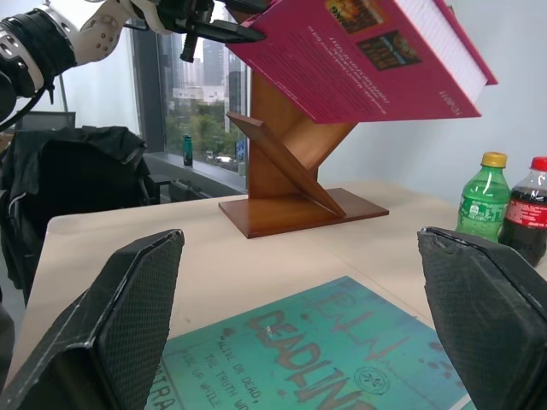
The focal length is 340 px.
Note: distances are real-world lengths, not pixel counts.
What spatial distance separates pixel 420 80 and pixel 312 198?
1.316ft

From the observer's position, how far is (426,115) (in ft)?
1.24

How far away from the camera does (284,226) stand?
58.8 cm

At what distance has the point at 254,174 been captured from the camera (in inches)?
28.17

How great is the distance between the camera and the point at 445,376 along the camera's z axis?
0.26 meters

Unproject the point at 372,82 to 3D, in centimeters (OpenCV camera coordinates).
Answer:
(11.4, -13.3, 36.7)

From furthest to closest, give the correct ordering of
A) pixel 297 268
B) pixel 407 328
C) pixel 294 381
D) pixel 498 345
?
pixel 297 268
pixel 407 328
pixel 294 381
pixel 498 345

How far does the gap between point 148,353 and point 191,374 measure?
0.21 metres

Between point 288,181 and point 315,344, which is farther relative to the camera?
point 288,181

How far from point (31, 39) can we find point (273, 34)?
9.17 inches

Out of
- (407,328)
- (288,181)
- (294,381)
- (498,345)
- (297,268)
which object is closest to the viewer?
(498,345)

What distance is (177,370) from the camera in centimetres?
26.0

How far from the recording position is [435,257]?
89mm

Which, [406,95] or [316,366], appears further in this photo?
[406,95]

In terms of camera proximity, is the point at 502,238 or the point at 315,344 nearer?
the point at 315,344

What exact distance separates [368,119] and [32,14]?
1.260 feet

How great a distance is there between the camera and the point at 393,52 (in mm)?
311

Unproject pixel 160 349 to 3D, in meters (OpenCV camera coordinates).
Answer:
(-0.026, 0.036, 0.081)

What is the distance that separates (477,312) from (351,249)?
1.503 feet

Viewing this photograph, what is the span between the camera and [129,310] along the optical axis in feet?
0.22

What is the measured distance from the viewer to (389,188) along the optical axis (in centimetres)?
81.5

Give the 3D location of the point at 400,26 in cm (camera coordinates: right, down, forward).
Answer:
(11.1, -14.9, 28.1)

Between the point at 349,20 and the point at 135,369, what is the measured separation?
0.32m
